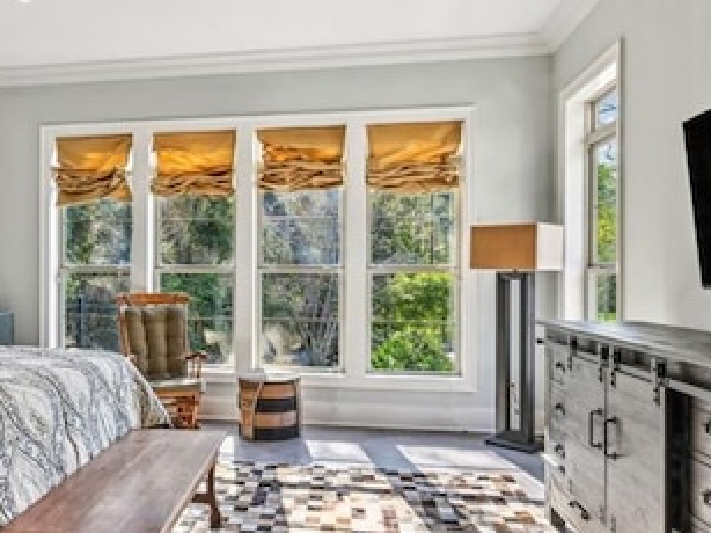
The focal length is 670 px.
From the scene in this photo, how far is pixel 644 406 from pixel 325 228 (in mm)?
3357

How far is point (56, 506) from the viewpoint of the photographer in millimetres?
2000

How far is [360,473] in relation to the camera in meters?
3.88

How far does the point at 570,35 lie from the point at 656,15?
1.32 m

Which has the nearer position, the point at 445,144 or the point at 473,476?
the point at 473,476

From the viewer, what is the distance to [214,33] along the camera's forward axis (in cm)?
465

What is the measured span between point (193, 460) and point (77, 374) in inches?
26.0

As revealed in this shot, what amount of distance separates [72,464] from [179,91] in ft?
11.8

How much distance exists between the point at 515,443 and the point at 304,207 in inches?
90.0

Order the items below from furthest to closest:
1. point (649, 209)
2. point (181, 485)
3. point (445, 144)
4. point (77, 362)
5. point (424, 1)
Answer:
point (445, 144) → point (424, 1) → point (649, 209) → point (77, 362) → point (181, 485)

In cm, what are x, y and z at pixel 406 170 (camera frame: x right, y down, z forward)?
(34, -72, 518)

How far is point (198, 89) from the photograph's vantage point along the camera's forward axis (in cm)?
524

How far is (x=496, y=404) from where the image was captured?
4.79 meters

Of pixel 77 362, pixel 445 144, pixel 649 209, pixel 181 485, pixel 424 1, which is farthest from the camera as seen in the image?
pixel 445 144

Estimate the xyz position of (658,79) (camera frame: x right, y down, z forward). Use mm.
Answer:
(1342, -845, 3337)

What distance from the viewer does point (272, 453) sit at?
426cm

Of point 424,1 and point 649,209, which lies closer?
point 649,209

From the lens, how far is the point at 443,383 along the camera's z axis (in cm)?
511

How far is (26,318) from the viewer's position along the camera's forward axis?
5248mm

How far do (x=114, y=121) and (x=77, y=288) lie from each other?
144cm

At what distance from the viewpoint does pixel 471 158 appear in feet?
16.8

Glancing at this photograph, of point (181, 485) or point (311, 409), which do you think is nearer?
point (181, 485)

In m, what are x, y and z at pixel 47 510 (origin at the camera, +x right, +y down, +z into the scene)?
(-0.97, 0.77, 1.95)
